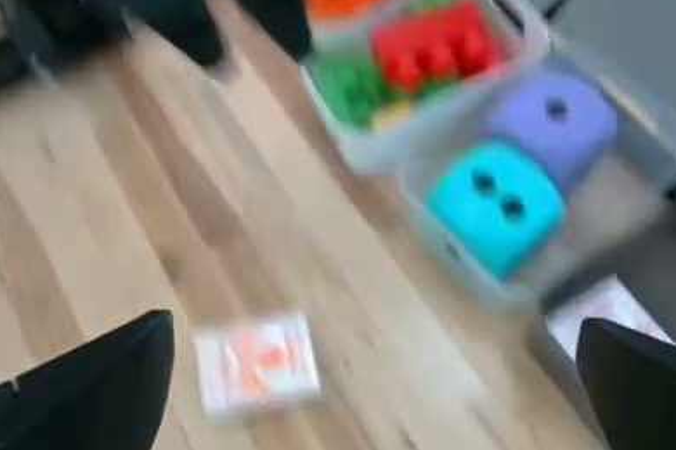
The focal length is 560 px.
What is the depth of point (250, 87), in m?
0.58
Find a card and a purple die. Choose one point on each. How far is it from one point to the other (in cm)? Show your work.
Card: pixel (260, 359), depth ≈ 44.4 cm
Purple die: pixel (555, 115), depth ≈ 43.3 cm
Difference across the image ≈ 29.8 cm
Depth difference = 44.4 − 43.3 = 1.1 cm
Total distance = √(difference across the image² + depth difference²) = √(29.8² + 1.1²) = 29.8 cm
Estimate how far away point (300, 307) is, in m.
0.48
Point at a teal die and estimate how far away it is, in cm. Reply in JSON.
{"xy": [500, 210], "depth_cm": 40.2}
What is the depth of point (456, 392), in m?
0.44
